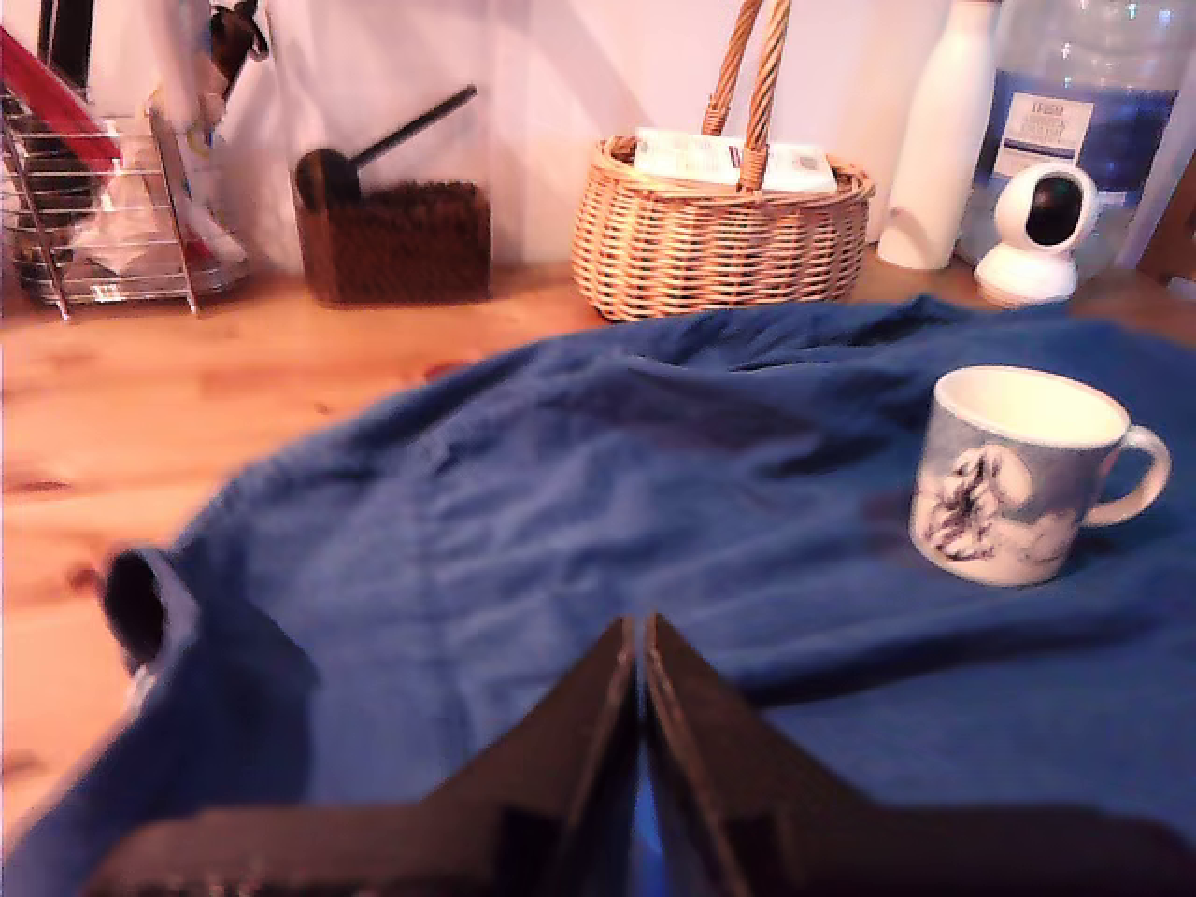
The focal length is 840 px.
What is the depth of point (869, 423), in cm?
48.0
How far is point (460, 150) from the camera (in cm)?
71.0
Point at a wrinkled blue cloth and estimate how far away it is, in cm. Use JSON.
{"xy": [393, 583], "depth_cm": 36.3}
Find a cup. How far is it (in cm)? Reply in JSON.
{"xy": [1023, 443], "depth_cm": 36.3}
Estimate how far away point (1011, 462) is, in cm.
37.0
